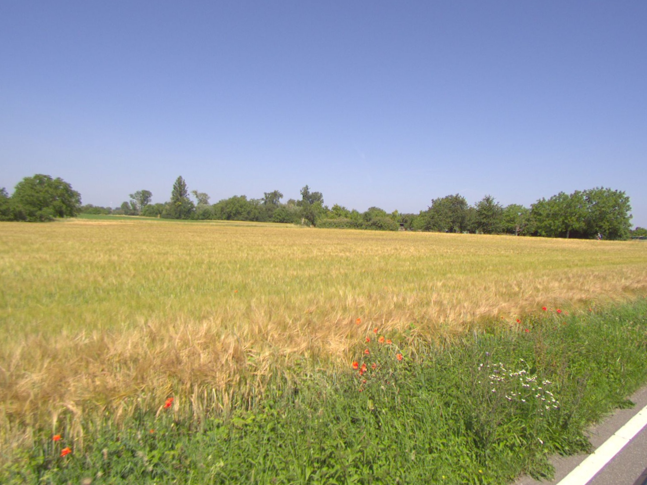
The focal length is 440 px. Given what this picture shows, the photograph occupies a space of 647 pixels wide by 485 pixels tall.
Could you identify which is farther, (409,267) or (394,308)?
(409,267)

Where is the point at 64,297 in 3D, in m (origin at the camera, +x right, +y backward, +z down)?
(-4.79, -8.02, 0.99)

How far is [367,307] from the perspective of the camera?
7160mm

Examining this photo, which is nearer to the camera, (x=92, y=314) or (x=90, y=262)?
(x=92, y=314)

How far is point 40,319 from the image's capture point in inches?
246

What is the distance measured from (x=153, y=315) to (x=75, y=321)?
1.01 meters

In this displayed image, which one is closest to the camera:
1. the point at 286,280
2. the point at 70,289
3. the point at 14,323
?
the point at 14,323

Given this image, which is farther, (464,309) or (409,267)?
(409,267)

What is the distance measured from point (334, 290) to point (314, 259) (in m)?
8.42

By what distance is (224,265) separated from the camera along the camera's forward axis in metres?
14.5

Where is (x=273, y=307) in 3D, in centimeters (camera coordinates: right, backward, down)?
(-82, -719, 103)

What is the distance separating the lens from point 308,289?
9743mm

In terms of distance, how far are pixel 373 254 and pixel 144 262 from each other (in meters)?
10.9

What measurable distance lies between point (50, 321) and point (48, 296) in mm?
2681

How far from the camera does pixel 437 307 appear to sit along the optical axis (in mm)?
7269

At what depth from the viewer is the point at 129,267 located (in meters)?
12.5

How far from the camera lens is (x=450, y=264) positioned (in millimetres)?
17918

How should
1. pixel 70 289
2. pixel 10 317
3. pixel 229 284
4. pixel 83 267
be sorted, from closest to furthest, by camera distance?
pixel 10 317, pixel 70 289, pixel 229 284, pixel 83 267

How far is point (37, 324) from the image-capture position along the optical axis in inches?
226

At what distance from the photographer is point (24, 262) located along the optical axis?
1235cm

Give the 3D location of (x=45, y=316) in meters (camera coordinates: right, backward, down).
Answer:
(-4.28, -6.68, 1.10)

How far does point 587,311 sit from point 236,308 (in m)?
6.40

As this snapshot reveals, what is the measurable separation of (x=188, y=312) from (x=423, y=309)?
3682mm
